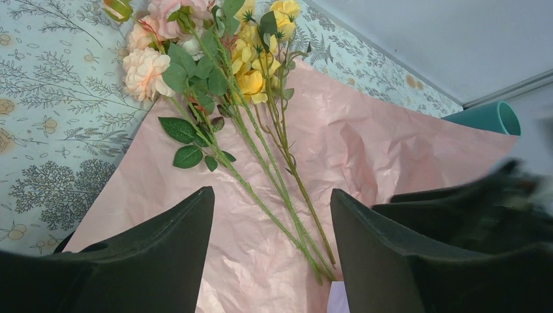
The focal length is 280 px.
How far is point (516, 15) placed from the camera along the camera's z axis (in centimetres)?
60.2

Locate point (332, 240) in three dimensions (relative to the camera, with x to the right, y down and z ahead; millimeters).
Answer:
(90, 132, 457)

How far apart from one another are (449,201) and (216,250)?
0.866ft

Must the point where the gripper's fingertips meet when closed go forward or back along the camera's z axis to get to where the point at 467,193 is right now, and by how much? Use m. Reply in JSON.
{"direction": "forward", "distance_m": 0.059}

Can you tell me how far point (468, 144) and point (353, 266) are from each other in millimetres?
369

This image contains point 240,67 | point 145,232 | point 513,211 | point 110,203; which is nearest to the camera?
point 145,232

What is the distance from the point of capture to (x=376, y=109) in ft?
1.724

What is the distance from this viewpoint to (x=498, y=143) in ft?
1.176

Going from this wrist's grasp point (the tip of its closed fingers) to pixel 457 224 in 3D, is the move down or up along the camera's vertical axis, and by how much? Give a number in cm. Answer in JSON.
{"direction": "down", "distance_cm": 3.2}

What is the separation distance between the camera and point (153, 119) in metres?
0.358

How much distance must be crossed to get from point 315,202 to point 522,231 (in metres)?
0.288

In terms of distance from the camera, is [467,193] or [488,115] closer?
[467,193]

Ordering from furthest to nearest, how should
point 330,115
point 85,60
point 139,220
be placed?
point 330,115
point 85,60
point 139,220

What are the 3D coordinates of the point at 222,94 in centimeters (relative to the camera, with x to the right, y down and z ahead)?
(-8.1, -9.4, 40.9)

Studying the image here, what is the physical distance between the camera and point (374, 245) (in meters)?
0.087

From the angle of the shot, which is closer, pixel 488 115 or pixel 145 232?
pixel 145 232

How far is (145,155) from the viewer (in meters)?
0.332

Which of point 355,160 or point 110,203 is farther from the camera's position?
point 355,160

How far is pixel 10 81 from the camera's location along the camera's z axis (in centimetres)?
30.2

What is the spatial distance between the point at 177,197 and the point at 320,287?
0.253 m

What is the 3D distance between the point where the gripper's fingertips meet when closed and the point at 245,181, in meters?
0.261

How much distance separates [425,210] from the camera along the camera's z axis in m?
0.234

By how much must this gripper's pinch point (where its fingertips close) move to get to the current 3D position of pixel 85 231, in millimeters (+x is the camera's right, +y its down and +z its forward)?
(-176, 48, 108)

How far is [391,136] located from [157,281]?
1.535 ft

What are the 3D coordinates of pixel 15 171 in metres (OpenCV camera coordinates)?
(-0.268, 0.013, 0.283)

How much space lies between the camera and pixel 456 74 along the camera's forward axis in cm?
78.2

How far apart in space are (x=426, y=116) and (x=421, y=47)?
35.6 cm
